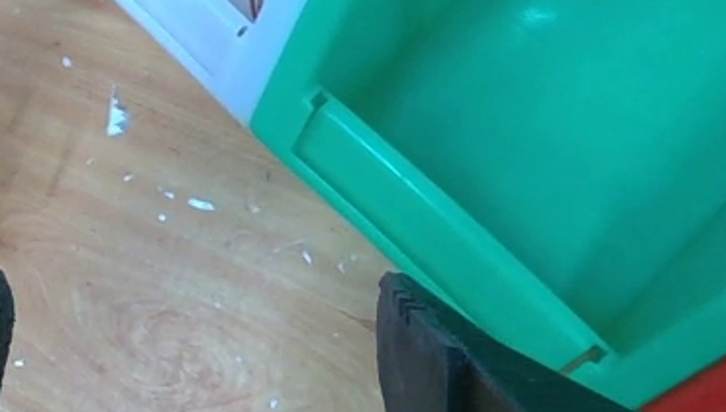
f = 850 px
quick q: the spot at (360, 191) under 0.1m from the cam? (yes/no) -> No
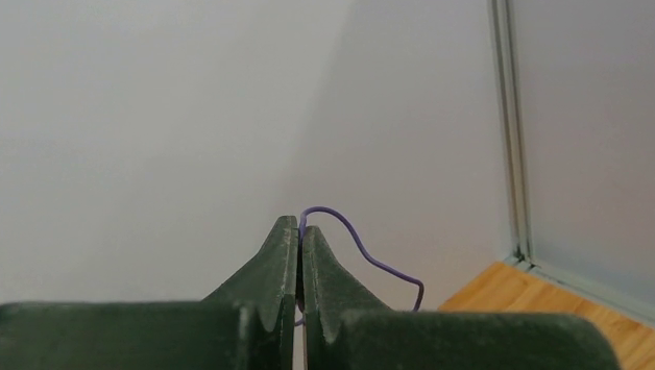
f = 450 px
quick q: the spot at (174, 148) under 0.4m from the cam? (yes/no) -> No
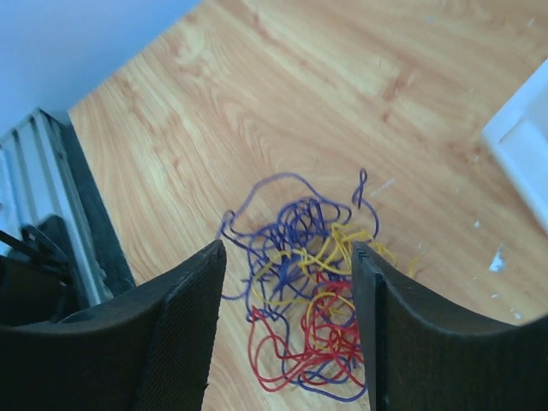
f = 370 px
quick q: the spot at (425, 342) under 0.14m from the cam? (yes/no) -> Yes
